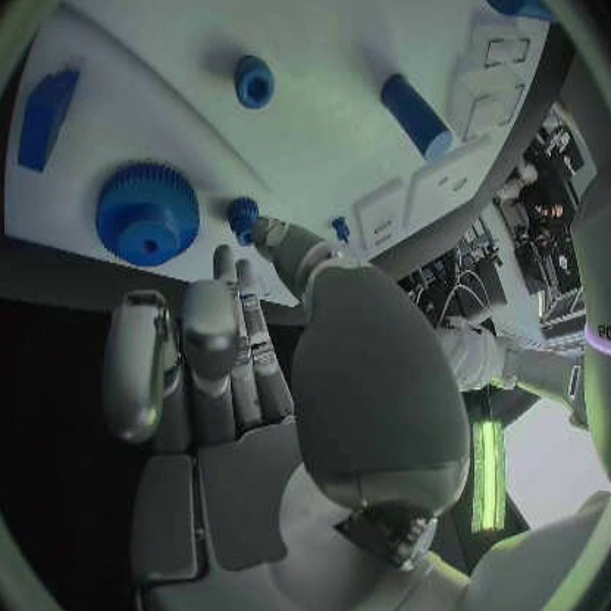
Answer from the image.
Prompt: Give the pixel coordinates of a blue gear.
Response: [143, 212]

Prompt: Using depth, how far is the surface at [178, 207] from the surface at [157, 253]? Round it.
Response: 3 centimetres

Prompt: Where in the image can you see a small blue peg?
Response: [243, 215]

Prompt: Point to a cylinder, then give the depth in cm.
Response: [419, 115], 7 centimetres

